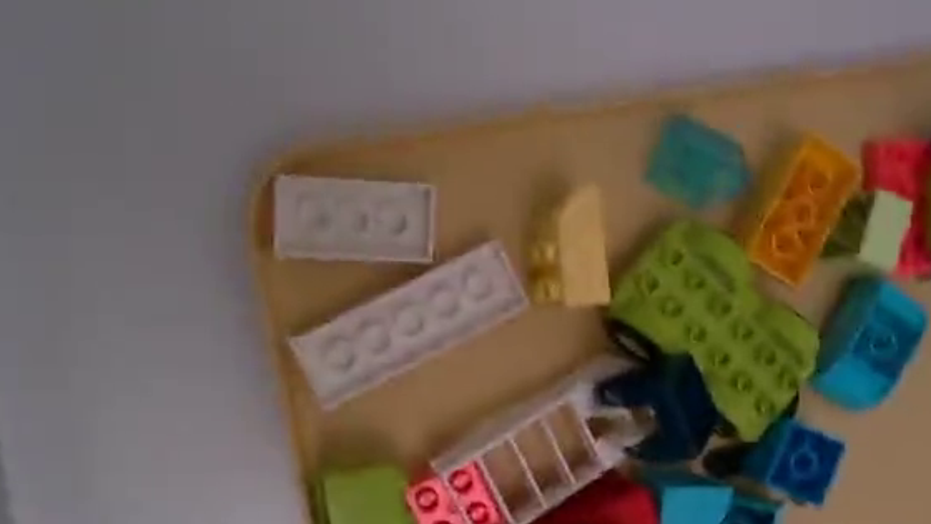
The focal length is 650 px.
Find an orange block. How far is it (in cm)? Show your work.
Location: (802, 207)
Edges: (761, 268), (828, 145)
Span in pixels = √((828 − 761)² + (268 − 145)²) = 140 px
Real span ≈ 6.7 cm
Depth = focal length × real span ÷ span in pixels = 650 × 6.7 ÷ 140 = 31.1 cm
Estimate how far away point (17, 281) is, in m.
0.259
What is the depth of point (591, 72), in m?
0.298
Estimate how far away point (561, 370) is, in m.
0.297
